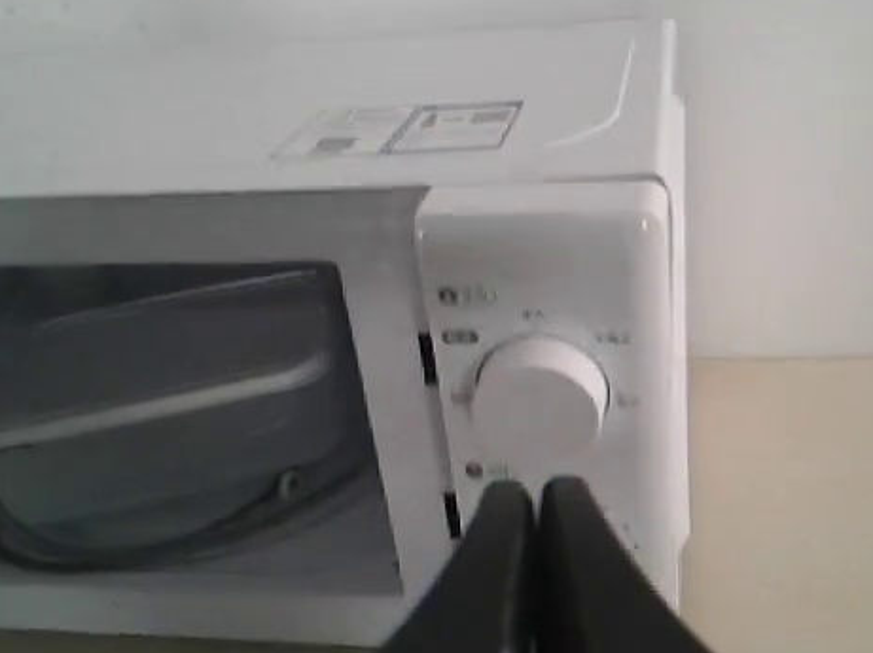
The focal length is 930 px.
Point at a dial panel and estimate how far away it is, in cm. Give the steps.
Location: (540, 390)
Endpoints: (472, 414), (604, 379)
Size in pixels = √((604 - 472)² + (414 - 379)²) = 137 px
Actual size ≈ 4.6 cm
Depth = focal length × actual size / size in pixels = 930 × 4.6 / 137 = 31.2 cm
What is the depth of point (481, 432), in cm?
31.6
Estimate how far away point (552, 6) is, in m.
0.562
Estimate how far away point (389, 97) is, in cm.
42.5
